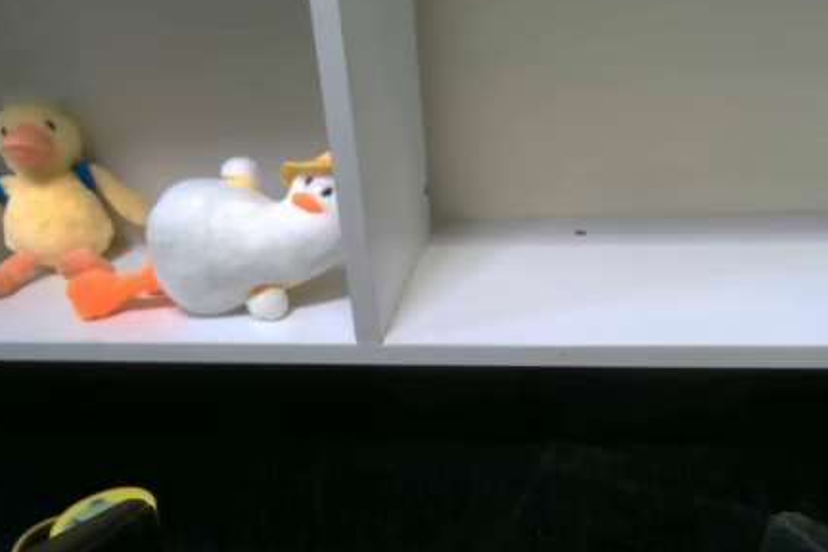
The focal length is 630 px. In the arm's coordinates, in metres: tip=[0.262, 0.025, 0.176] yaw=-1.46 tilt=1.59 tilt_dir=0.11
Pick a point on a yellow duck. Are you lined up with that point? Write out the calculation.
Yellow duck: at (48, 196)
Where the gripper would land if it went straight down: below the picture
Offset right in the picture ≈ -0.279 m
Offset up in the picture ≈ 0.323 m
Picture right, in the arm's axes = (cos(yaw), sin(yaw)) = (cos(-1.46), sin(-1.46)) = (0.111, -0.994)
Picture up, in the arm's axes = (-sin(yaw), cos(yaw)) = (0.994, 0.111)
Move = offset right × picture right + offset up × picture up = -0.279 × (0.111, -0.994) + 0.323 × (0.994, 0.111) = (0.290, 0.313) m
Goal = tip + move = (0.262, 0.025) + (0.290, 0.313) = (0.552, 0.338) m
Length of the move = √(0.290² + 0.313²) = 0.427 m
Lined up (within 0.02 m)? 0.427 ≥ 0.02, so no
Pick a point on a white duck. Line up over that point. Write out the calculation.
White duck: at (240, 244)
Where the gripper would land if it went straight down: below the picture
Offset right in the picture ≈ -0.123 m
Offset up in the picture ≈ 0.238 m
Picture right, in the arm's axes = (cos(yaw), sin(yaw)) = (cos(-1.46), sin(-1.46)) = (0.111, -0.994)
Picture up, in the arm's axes = (-sin(yaw), cos(yaw)) = (0.994, 0.111)
Move = offset right × picture right + offset up × picture up = -0.123 × (0.111, -0.994) + 0.238 × (0.994, 0.111) = (0.223, 0.149) m
Goal = tip + move = (0.262, 0.025) + (0.223, 0.149) = (0.485, 0.174) m
Length of the move = √(0.223² + 0.149²) = 0.268 m
Already lined up (within 0.02 m)? 0.268 ≥ 0.02, so no
